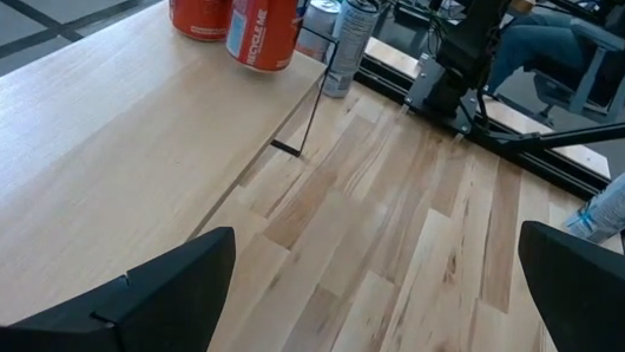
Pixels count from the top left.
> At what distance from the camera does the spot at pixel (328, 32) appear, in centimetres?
59.3cm
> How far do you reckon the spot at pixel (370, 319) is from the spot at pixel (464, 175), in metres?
0.309m
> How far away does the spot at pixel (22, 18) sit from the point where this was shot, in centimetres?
185.4cm
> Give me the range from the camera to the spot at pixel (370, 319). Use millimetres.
406mm
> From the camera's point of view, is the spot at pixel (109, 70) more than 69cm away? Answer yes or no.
No
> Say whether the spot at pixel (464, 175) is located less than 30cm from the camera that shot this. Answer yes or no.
No
